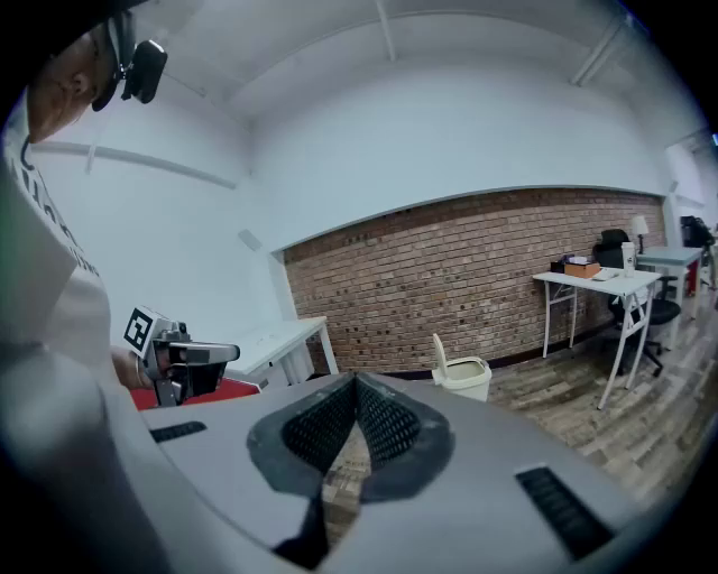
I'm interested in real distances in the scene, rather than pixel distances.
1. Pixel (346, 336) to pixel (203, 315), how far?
1.153 m
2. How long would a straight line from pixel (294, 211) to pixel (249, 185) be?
0.650 m
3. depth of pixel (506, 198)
0.980 m
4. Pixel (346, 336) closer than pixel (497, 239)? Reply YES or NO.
NO
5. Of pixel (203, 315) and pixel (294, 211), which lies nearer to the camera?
pixel (203, 315)
